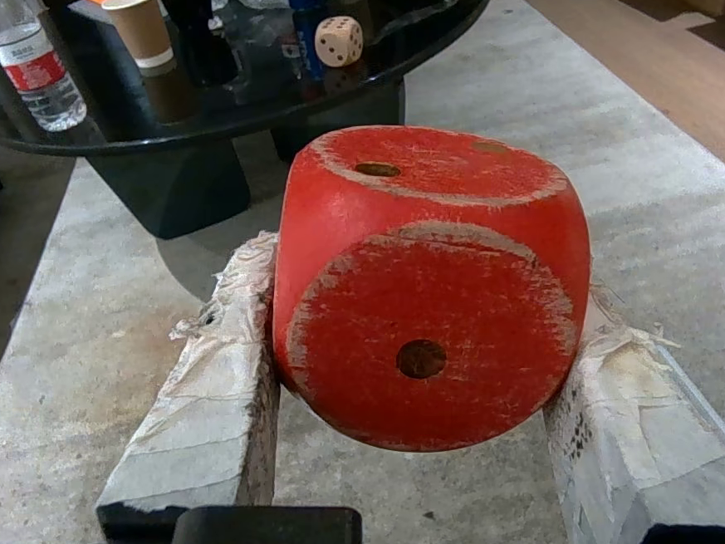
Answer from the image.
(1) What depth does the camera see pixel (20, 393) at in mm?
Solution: 966 mm
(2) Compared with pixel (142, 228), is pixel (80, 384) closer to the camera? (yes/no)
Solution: yes
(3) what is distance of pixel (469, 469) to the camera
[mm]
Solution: 741 mm
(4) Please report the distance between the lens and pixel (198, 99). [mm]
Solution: 712 mm
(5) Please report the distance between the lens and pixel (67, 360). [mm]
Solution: 1005 mm
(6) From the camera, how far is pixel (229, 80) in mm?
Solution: 743 mm
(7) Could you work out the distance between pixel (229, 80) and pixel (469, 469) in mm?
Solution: 638 mm
